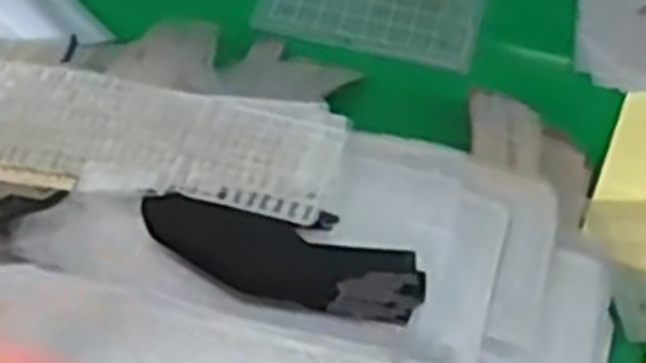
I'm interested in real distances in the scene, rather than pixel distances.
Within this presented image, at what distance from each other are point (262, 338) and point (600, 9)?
47.4cm

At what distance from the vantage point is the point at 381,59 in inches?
33.72

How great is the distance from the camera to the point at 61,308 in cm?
58.7

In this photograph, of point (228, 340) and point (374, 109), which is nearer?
point (228, 340)

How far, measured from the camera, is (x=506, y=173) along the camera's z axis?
2.261 ft

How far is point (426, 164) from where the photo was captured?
0.661 m

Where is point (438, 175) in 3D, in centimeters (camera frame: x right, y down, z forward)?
(7.2, -0.4, 65.8)

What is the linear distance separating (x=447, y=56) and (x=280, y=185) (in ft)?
0.936

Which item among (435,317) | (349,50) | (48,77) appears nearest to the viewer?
(435,317)

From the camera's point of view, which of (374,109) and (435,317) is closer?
(435,317)

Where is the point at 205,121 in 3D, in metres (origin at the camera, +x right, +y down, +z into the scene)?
(-0.074, -0.037, 0.663)

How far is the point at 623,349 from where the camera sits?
2.337 ft

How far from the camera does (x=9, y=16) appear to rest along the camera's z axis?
2.869 ft

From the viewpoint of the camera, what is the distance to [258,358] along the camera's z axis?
1.832 feet

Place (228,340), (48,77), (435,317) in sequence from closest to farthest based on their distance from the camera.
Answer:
(228,340) < (435,317) < (48,77)

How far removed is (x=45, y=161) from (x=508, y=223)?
0.957 feet

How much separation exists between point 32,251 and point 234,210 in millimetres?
134

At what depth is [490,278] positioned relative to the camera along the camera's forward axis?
2.127 feet

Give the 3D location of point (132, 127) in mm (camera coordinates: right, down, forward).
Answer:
(-119, -34, 660)

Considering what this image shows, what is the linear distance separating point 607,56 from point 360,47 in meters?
0.200

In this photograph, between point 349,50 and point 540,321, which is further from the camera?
point 349,50

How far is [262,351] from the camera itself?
0.560 metres

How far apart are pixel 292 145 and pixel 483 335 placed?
0.535 feet
